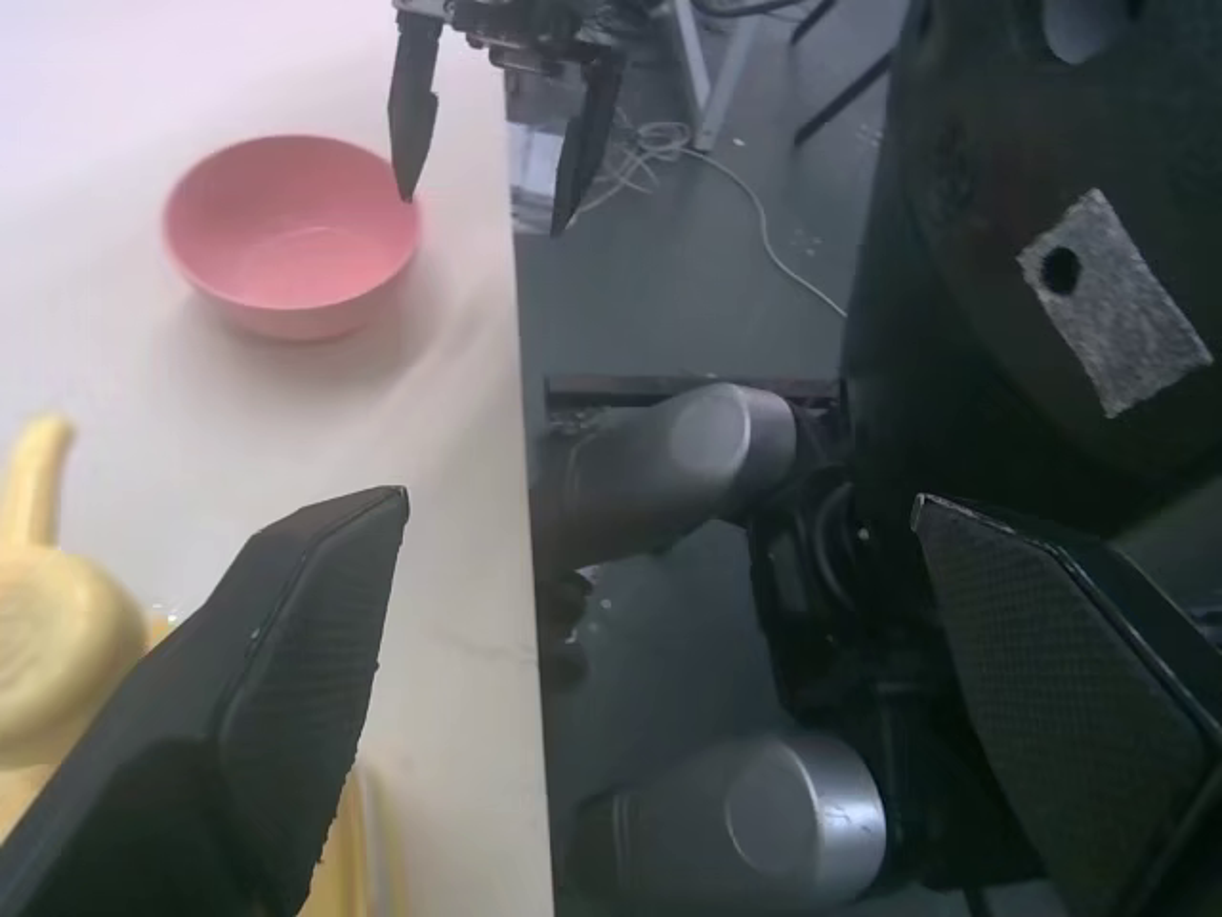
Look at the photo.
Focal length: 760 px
Could a parallel gripper set to 7 inches close around the pink bowl at (294, 230)? -> Yes
Could you estimate how far the pink bowl at (294, 230) is from the camera? (in inches) Roughly is fine. -> 17
